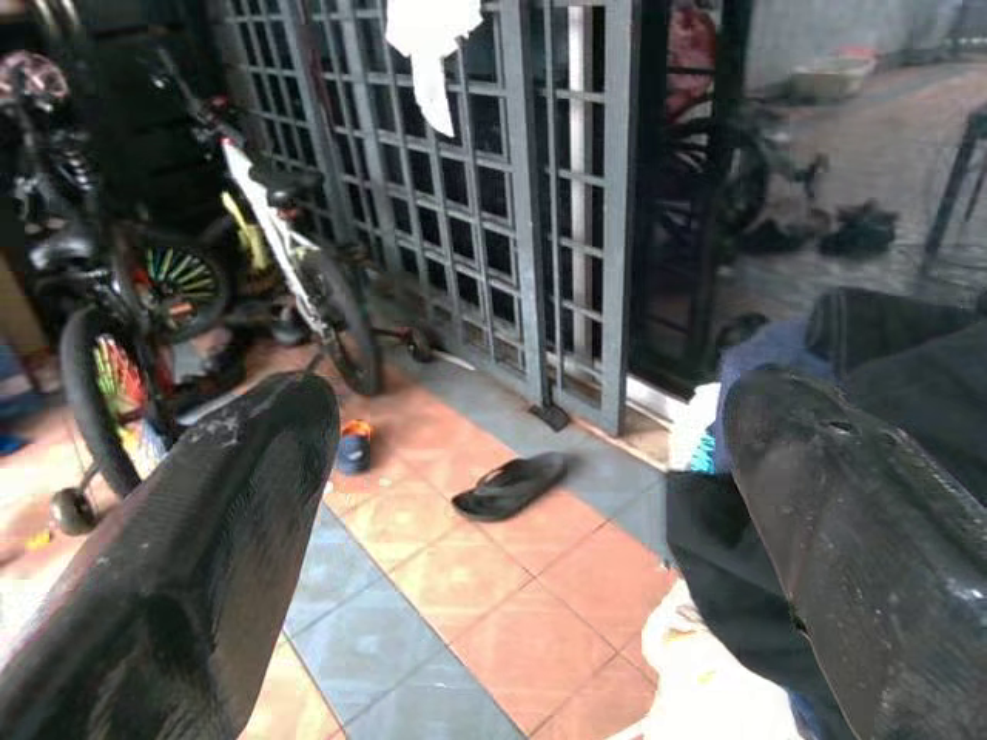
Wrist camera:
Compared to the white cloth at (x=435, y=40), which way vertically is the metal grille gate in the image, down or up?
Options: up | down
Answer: down
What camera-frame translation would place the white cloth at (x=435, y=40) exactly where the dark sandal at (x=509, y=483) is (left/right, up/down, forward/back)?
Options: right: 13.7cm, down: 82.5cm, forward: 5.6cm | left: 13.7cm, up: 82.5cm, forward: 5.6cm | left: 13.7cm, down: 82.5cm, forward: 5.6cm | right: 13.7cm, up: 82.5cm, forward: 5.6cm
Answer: right: 13.7cm, down: 82.5cm, forward: 5.6cm
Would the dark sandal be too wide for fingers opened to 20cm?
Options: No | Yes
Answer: No
